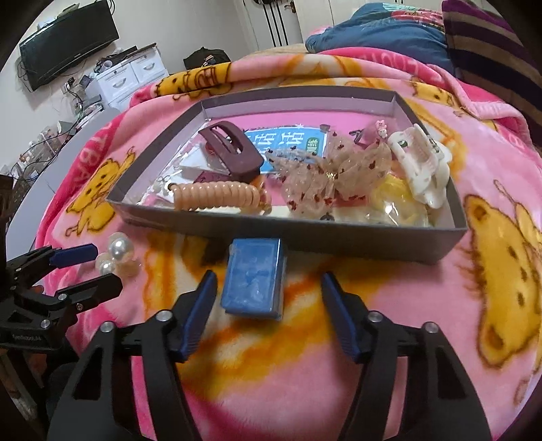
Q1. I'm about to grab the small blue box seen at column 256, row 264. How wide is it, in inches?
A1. 1.2

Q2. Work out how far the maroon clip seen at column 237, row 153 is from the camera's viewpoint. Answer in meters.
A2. 0.172

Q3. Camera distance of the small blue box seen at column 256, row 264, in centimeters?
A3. 10.8

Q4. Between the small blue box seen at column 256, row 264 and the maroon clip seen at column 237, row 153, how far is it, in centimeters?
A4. 10.6

